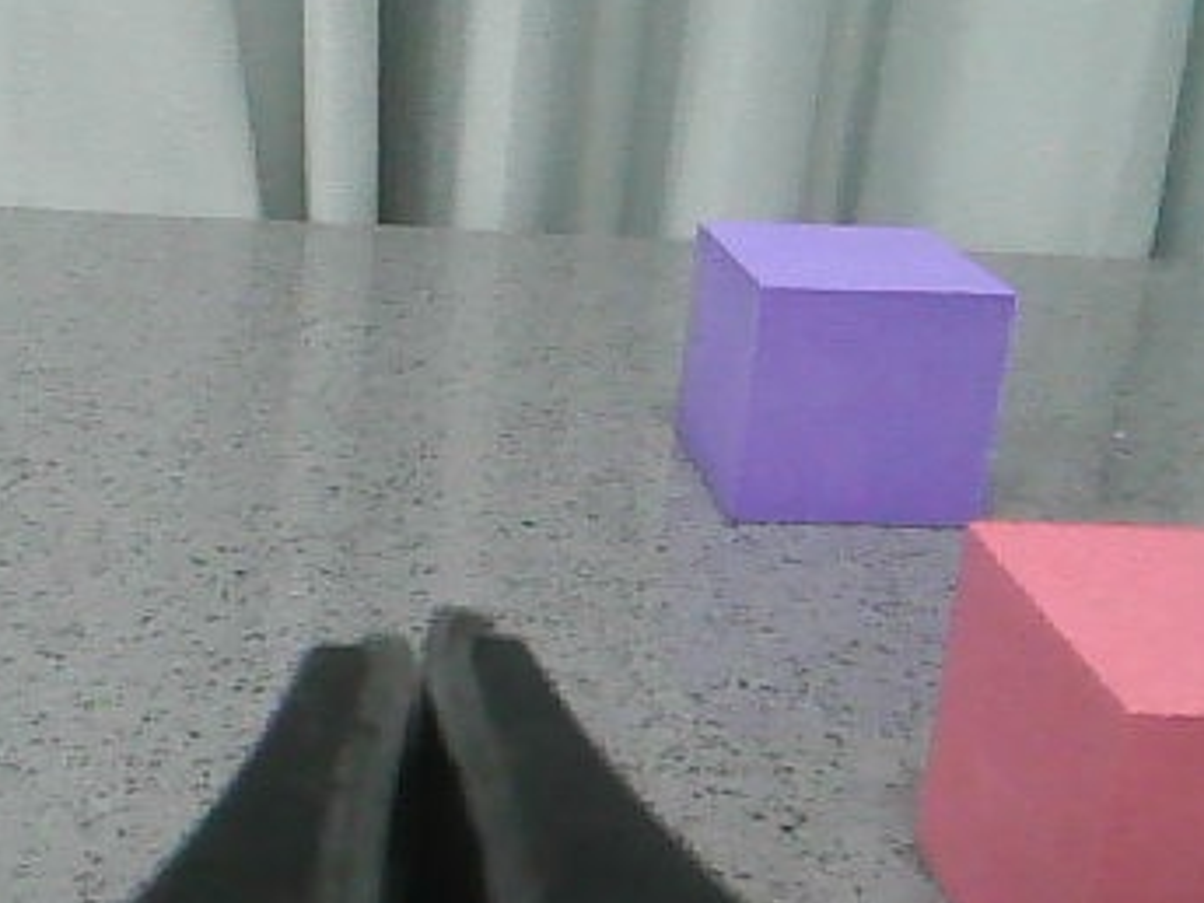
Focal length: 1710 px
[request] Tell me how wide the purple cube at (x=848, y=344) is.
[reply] 8.2 centimeters.
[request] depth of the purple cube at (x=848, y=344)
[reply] 39.9 centimeters.
